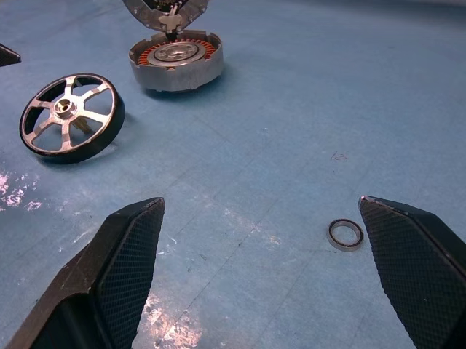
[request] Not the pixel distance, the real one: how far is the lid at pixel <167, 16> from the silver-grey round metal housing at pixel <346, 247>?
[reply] 29.2 centimetres
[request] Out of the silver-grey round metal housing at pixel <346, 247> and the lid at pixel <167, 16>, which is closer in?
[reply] the silver-grey round metal housing
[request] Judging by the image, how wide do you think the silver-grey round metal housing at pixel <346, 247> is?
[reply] 2.1 centimetres
